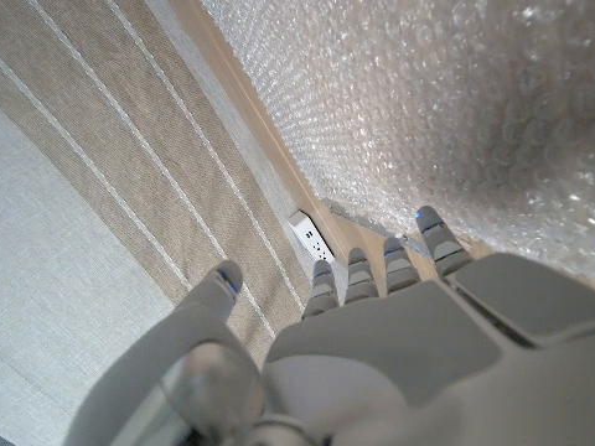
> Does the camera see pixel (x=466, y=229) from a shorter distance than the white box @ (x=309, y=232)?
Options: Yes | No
Yes
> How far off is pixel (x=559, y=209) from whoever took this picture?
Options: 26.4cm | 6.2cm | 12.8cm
12.8cm
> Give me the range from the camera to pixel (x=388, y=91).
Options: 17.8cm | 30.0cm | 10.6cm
17.8cm
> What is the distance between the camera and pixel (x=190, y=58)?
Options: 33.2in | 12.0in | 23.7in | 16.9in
23.7in
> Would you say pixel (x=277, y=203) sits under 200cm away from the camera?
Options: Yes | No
Yes
